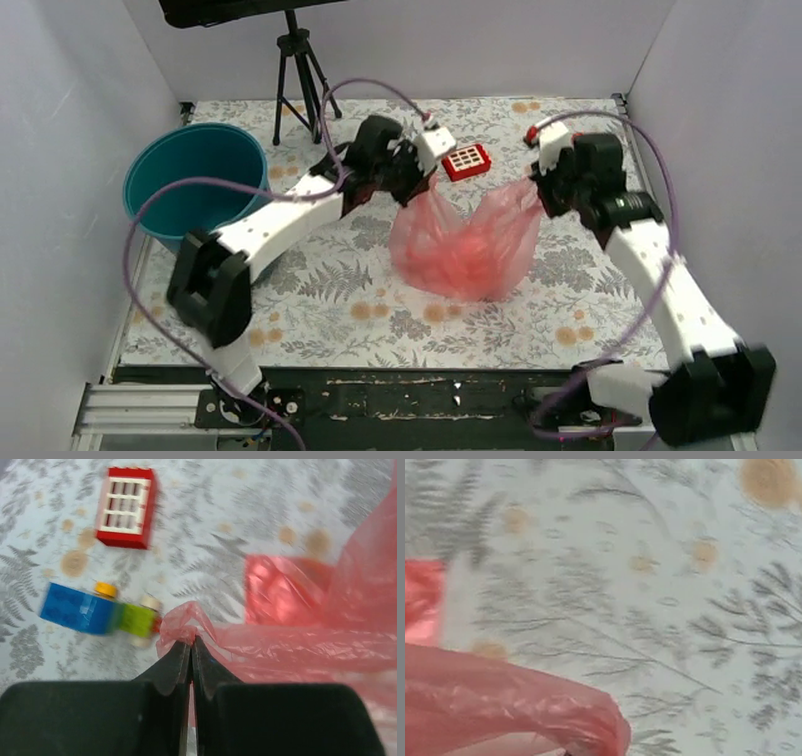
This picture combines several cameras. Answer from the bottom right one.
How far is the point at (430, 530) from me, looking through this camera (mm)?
About 327 mm
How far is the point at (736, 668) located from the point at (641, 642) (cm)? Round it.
About 6 cm
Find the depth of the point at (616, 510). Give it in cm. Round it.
About 35 cm
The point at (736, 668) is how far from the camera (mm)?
About 353 mm
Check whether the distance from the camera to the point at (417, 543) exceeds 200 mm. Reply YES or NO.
YES
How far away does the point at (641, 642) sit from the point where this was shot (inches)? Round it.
About 14 in
